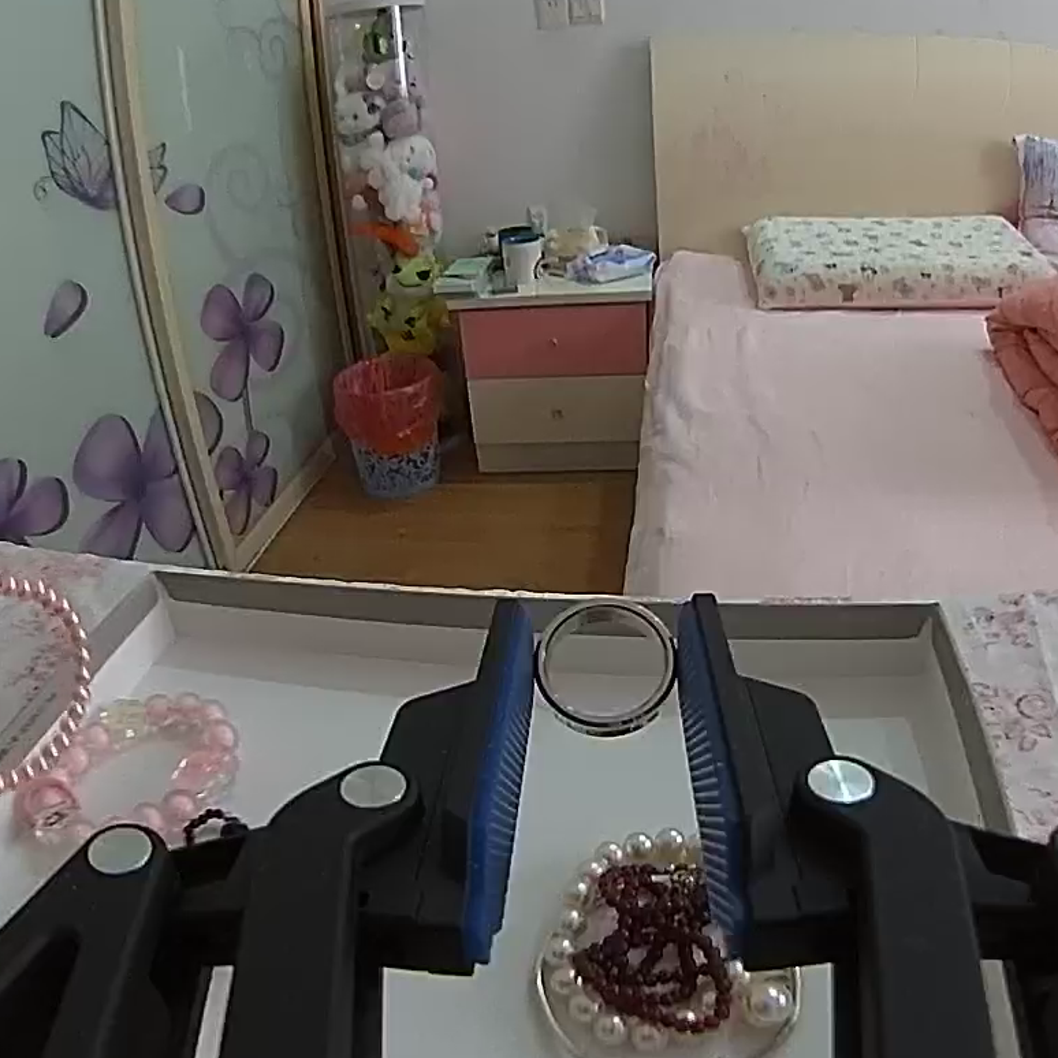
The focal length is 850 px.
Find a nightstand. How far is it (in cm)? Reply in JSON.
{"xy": [558, 354], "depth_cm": 193.3}
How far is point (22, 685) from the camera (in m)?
0.303
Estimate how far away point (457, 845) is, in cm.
7.1
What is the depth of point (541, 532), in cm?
181.8
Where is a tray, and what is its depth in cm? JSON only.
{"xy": [316, 669], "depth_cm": 31.6}
